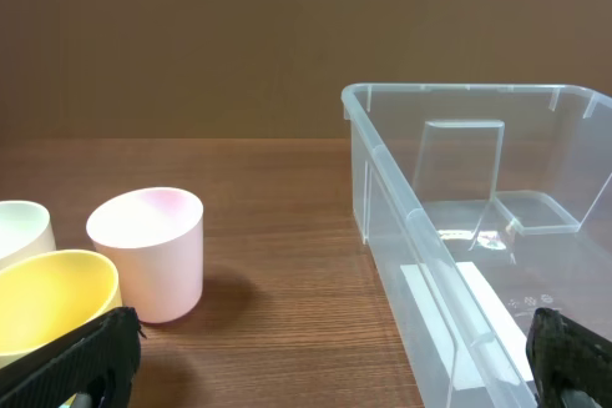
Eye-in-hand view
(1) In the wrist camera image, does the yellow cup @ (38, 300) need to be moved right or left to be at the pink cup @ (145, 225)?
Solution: right
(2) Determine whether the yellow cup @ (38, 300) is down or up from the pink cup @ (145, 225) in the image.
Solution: down
